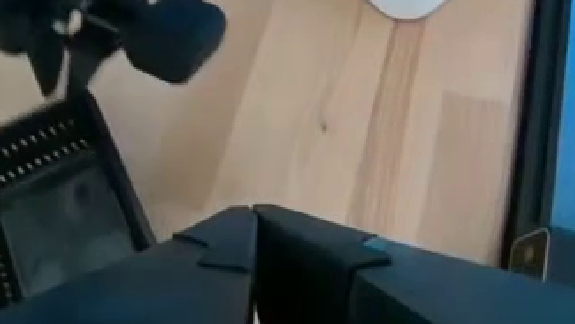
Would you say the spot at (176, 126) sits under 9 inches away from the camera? No
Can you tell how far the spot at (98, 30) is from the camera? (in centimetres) The depth is 29.7 centimetres.
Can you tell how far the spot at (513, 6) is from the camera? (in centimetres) 51.9 centimetres or so.
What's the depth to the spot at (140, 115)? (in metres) That's 0.446 metres.
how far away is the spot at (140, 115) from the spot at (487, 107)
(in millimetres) Roughly 271 millimetres in a straight line.
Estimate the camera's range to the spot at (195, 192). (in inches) The depth is 16.8 inches.
